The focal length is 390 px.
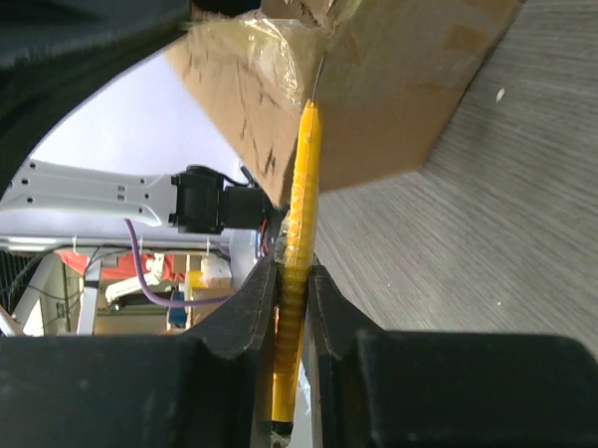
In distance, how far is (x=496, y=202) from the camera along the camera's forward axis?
18.0 cm

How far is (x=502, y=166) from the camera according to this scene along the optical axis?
177 mm

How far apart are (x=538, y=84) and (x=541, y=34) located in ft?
0.071

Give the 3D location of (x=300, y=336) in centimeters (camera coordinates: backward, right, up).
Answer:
(-12.3, 0.1, -3.6)

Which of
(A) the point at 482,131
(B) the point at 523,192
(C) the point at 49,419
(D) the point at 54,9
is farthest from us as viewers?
(A) the point at 482,131

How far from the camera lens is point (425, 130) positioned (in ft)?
0.683

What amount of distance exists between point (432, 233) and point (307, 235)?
12.1cm

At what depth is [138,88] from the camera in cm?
73.8

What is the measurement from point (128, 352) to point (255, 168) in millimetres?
165

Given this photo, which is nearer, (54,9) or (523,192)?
(54,9)

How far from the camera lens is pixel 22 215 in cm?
75.8

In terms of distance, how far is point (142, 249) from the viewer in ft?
2.842

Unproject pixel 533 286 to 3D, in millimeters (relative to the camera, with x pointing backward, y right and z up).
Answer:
(-158, 97, -26)

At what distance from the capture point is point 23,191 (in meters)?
0.381

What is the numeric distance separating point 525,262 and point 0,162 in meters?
0.211

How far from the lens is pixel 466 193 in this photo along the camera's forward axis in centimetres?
19.9

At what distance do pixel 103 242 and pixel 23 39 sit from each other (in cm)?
78.1

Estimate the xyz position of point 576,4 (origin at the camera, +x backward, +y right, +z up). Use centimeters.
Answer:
(-14.9, 10.7, 8.5)

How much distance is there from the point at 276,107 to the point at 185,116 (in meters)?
0.680

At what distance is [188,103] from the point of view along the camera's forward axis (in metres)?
0.776

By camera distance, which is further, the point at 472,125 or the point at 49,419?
the point at 472,125

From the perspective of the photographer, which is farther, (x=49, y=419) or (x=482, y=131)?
(x=482, y=131)

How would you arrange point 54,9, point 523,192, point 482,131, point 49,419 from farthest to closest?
point 482,131, point 523,192, point 54,9, point 49,419
